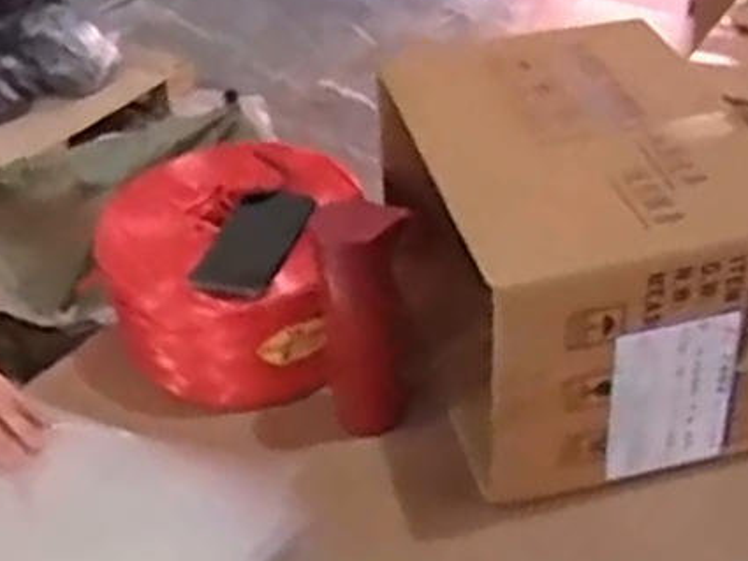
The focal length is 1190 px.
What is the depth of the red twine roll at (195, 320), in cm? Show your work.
Edge pixels: (226, 142), (226, 410)
True size ≈ 26.2 cm
Apparent size = 410 - 142 = 268 px
Distance from the camera = focal length · true size / apparent size = 1190 · 26.2 / 268 = 116.3 cm
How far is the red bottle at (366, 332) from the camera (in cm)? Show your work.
Edge pixels: (360, 198), (352, 435)
True size ≈ 20.7 cm
Apparent size = √((360 - 352)² + (435 - 198)²) = 237 px
Distance from the camera = focal length · true size / apparent size = 1190 · 20.7 / 237 = 103.9 cm
